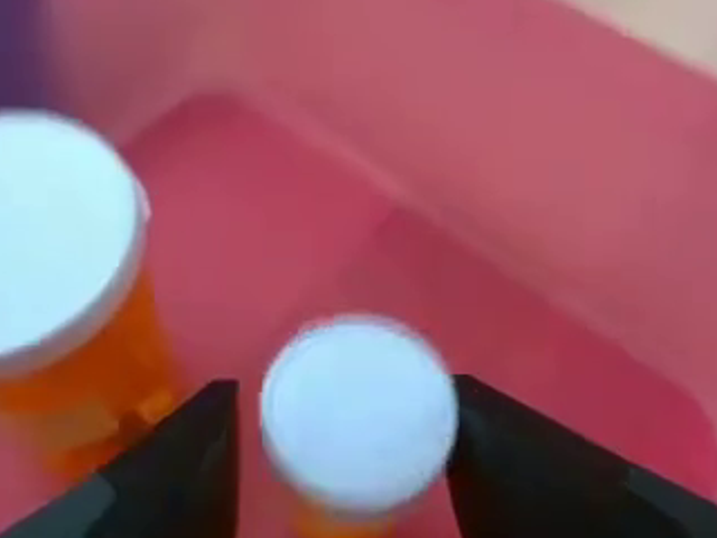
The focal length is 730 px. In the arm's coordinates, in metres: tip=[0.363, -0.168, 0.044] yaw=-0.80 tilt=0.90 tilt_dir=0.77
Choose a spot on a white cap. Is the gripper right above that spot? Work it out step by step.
White cap: pixel (359, 391)
Where the gripper would land: (336, 409)
Gap right in the picture ≈ 0.002 m
Gap up in the picture ≈ -0.004 m
Picture right, in the arm's axes = (cos(yaw), sin(yaw)) = (cos(-0.80), sin(-0.80)) = (0.697, -0.717)
Picture up, in the arm's axes = (-sin(yaw), cos(yaw)) = (0.717, 0.697)
Move = gap right × picture right + gap up × picture up = 0.002 × (0.697, -0.717) + (-0.004) × (0.717, 0.697) = (-0.001, -0.004) m
Target = tip + move = (0.363, -0.168) + (-0.001, -0.004) = (0.362, -0.172) m
Distance to move = √((-0.001)² + (-0.004)²) = 0.004 m
Lined up (within 0.02 m)? 0.004 < 0.02, so yes
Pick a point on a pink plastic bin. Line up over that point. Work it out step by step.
Pink plastic bin: pixel (424, 155)
Where the gripper would land: (336, 409)
Gap right in the picture ≈ 0.031 m
Gap up in the picture ≈ 0.085 m
Picture right, in the arm's axes = (cos(yaw), sin(yaw)) = (cos(-0.80), sin(-0.80)) = (0.697, -0.717)
Picture up, in the arm's axes = (-sin(yaw), cos(yaw)) = (0.717, 0.697)
Move = gap right × picture right + gap up × picture up = 0.031 × (0.697, -0.717) + 0.085 × (0.717, 0.697) = (0.083, 0.037) m
Target = tip + move = (0.363, -0.168) + (0.083, 0.037) = (0.446, -0.131) m
Distance to move = √(0.083² + 0.037²) = 0.091 m
Lined up to begin with (within 0.02 m)? 0.091 ≥ 0.02, so no
